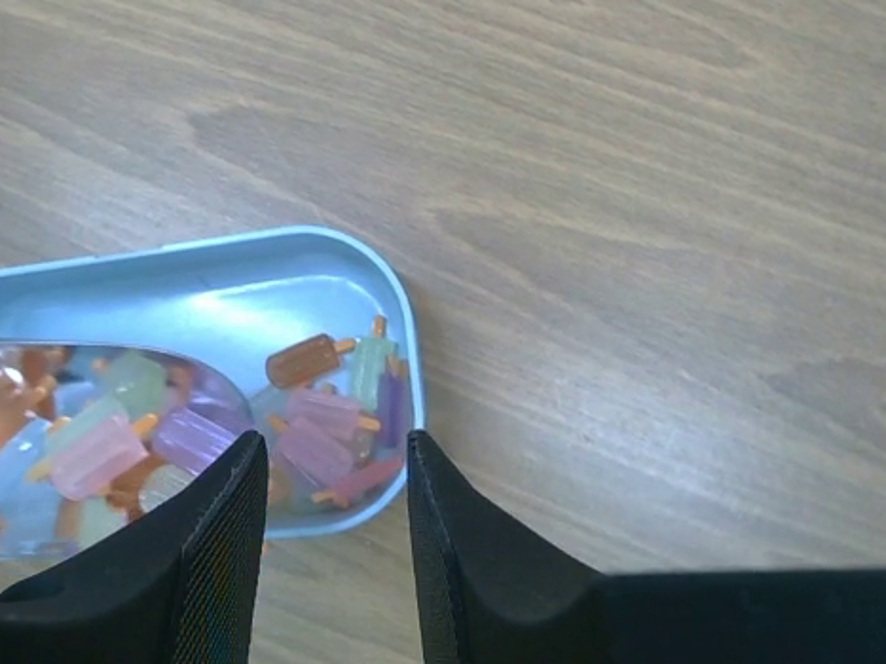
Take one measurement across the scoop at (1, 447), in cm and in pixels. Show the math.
Physical size ≈ 5.8 cm
Edge pixels: (1, 342), (1, 556)
Size in pixels = 556 - 342 = 214 px
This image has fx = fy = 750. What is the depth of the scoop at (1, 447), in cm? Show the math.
Depth = focal length * physical size / size in pixels = 750 * 5.8 / 214 = 20.3 cm
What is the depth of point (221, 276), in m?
0.287
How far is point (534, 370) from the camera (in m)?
0.278
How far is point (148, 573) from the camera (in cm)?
8.0
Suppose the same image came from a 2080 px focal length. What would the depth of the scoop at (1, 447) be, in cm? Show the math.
Depth = focal length * physical size / size in pixels = 2080 * 5.8 / 214 = 56.4 cm
